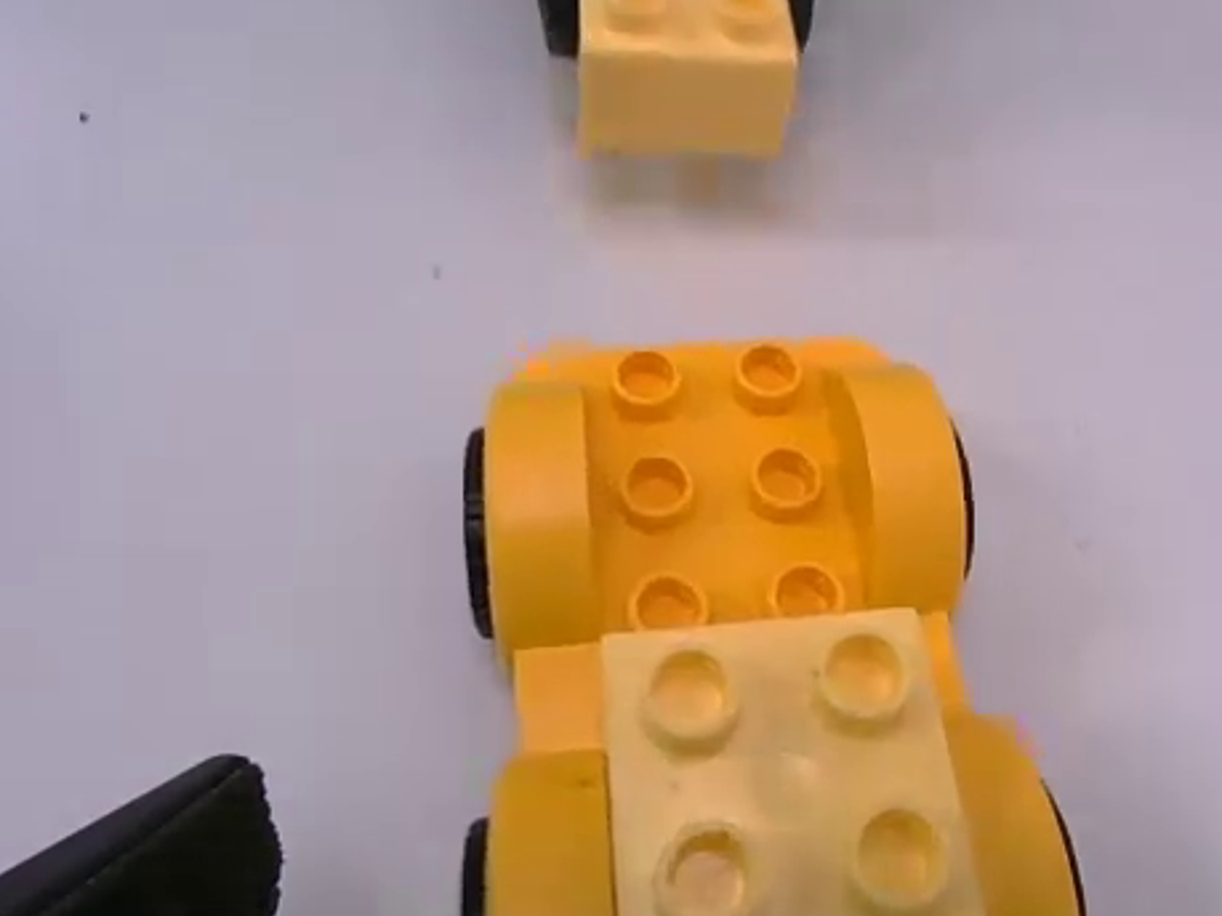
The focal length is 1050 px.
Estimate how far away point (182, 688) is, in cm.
13.0
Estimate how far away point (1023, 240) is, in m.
0.189
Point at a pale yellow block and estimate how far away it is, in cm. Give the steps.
Pixel: (776, 746)
Edge pixels: (615, 855), (965, 830)
Apparent size = √((965 - 615)² + (855 - 830)²) = 351 px
Physical size ≈ 3.1 cm
Depth = focal length · physical size / apparent size = 1050 · 3.1 / 351 = 9.3 cm
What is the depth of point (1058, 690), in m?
0.144
